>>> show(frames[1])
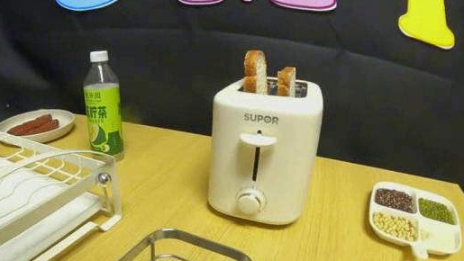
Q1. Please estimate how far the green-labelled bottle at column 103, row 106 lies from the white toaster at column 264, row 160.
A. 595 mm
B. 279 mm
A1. B

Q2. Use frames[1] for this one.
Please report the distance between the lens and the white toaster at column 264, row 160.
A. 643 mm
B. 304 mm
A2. B

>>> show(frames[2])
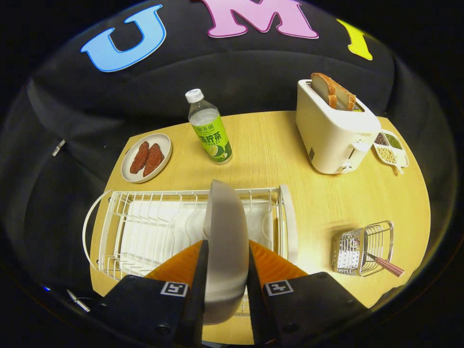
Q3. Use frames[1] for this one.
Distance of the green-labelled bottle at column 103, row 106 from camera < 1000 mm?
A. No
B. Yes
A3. B

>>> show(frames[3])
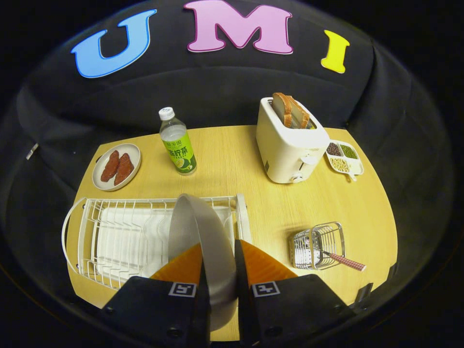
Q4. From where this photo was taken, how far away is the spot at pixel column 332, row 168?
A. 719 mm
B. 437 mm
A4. B

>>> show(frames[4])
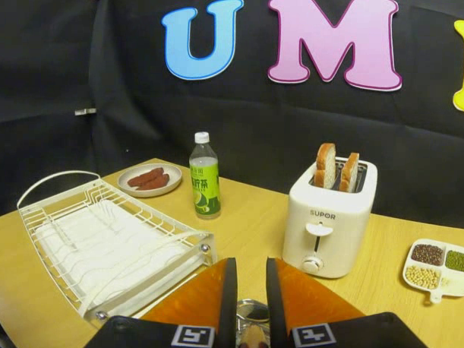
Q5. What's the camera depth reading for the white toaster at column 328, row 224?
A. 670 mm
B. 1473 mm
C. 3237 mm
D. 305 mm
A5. D

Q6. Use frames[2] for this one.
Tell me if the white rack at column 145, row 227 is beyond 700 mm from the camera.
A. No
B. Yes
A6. A

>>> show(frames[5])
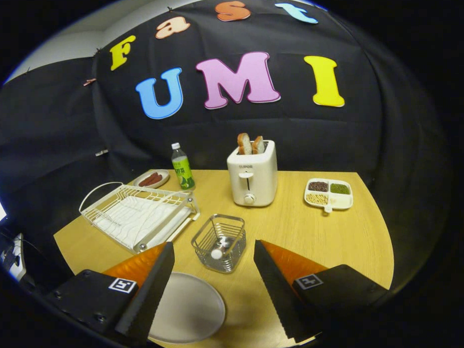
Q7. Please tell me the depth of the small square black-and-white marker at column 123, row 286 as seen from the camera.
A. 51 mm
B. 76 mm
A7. A

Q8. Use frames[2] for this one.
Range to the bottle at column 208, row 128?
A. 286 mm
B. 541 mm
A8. A

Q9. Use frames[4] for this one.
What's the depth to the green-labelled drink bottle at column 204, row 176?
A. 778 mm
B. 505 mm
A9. B

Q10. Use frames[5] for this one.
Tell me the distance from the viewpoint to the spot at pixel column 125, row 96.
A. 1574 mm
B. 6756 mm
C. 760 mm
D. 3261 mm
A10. C

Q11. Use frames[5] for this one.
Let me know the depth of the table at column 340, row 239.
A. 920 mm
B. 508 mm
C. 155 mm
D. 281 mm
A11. D

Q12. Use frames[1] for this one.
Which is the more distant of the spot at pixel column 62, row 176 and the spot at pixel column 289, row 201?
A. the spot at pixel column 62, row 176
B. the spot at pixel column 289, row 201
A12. A

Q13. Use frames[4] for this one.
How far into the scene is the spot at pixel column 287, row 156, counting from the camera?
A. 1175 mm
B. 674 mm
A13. B

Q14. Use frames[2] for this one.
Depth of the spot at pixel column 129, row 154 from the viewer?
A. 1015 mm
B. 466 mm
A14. B

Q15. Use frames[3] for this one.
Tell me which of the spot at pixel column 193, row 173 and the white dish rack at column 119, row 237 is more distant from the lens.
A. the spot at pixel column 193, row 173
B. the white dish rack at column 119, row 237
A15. A

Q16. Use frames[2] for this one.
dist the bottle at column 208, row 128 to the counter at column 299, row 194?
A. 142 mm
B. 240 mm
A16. B

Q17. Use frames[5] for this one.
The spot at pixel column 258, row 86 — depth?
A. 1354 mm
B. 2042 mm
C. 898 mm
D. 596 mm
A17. D

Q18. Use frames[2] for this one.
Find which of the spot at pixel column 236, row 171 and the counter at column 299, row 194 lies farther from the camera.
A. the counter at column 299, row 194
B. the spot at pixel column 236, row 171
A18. B

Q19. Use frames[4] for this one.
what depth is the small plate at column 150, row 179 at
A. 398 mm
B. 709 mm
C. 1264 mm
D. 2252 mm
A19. B

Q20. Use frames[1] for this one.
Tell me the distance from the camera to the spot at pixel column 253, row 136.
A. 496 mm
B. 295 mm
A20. B

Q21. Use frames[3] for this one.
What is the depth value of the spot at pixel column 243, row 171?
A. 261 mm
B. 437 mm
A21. B

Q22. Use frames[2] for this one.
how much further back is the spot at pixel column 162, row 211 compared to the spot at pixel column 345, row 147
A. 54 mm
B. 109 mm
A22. B

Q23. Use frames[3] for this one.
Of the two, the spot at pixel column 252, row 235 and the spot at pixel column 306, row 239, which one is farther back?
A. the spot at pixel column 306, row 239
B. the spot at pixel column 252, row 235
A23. B

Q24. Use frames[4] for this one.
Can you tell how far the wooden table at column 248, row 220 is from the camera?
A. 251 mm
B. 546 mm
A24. B

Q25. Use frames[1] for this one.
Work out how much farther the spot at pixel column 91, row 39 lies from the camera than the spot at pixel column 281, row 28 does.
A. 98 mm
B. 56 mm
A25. A

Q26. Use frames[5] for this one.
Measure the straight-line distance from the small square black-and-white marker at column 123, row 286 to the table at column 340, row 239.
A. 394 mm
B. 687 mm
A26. A

